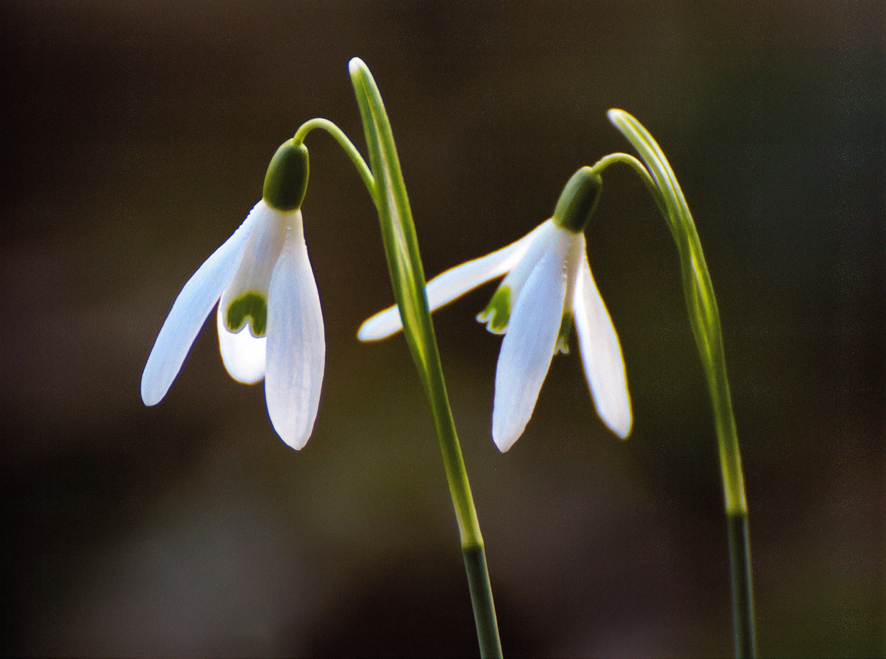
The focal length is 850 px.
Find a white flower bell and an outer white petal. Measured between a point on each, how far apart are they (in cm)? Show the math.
White flower bell: pixel (256, 307), depth: about 8.1 cm
Outer white petal: pixel (293, 342), depth: about 7.9 cm
Difference in the image plane: about 0.5 cm
Depth difference = 8.1 - 7.9 = 0.2 cm
Distance = sqrt(difference in the image plane^2 + depth difference^2) = sqrt(0.5^2 + 0.2^2) = 0.5 cm
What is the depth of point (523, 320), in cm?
7.9
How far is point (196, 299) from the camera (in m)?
0.079
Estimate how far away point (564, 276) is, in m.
0.081
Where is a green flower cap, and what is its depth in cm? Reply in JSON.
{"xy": [287, 177], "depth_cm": 7.8}
